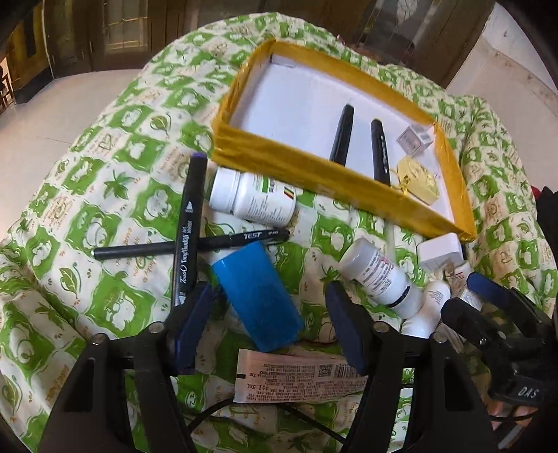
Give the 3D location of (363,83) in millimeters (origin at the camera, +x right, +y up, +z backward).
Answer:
(134, 222, -263)

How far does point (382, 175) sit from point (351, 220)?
0.062 metres

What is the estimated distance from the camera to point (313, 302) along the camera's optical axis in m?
0.145

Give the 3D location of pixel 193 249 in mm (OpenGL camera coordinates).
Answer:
(-50, -13, -118)

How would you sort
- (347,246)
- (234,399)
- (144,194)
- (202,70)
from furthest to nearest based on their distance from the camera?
(202,70) > (347,246) > (144,194) > (234,399)

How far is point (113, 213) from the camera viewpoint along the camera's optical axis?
0.400ft

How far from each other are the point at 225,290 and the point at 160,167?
0.107 m

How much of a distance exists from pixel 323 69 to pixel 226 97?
20.8 centimetres

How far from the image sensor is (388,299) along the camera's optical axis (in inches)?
5.65

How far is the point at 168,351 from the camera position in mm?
60

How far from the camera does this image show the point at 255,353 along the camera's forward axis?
117mm

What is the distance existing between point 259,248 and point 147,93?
0.718 ft

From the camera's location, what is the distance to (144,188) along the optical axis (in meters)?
0.137

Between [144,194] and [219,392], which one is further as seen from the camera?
[144,194]

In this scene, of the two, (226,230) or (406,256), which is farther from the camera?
(406,256)

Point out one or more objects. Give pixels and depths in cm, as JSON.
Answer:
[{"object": "green-patterned cloth", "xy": [104, 195], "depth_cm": 12.3}]

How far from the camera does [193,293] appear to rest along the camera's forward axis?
0.309ft

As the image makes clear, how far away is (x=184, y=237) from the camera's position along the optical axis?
0.117 m
